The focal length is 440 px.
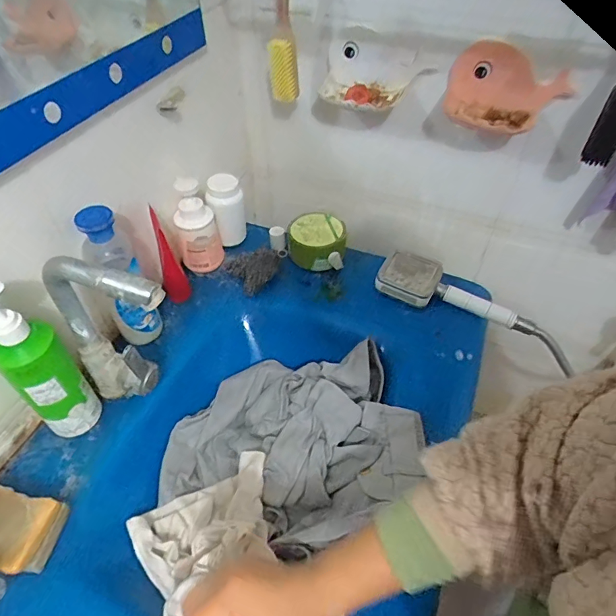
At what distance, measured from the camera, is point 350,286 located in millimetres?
735

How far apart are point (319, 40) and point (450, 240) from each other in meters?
0.404

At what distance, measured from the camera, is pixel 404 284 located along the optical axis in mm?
698

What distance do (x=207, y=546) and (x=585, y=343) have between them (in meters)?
0.764

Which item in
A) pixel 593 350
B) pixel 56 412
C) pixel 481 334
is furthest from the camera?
pixel 593 350

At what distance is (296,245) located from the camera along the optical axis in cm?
73.4

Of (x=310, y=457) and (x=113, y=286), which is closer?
(x=113, y=286)

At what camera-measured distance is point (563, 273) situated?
0.751m

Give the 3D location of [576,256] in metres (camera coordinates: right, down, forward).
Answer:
(0.438, -0.084, 0.719)

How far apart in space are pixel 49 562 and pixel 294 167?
0.694 metres

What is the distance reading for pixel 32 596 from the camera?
44.7cm

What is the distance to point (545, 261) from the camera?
750 millimetres

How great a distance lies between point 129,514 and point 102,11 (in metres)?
0.785

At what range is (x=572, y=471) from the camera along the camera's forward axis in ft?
0.954

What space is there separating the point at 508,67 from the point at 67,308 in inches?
24.17

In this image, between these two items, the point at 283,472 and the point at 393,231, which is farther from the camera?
the point at 393,231

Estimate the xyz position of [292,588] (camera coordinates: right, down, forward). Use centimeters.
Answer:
(-1.2, 22.0, 34.7)

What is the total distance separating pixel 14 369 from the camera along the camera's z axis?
458 millimetres

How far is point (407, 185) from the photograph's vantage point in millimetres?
770

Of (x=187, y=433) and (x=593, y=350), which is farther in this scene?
(x=593, y=350)

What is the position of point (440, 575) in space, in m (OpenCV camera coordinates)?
(0.105, 0.213, 0.351)

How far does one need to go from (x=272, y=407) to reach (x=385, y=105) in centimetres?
46.9

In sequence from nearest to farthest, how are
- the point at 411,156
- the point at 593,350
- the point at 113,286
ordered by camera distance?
the point at 113,286, the point at 411,156, the point at 593,350
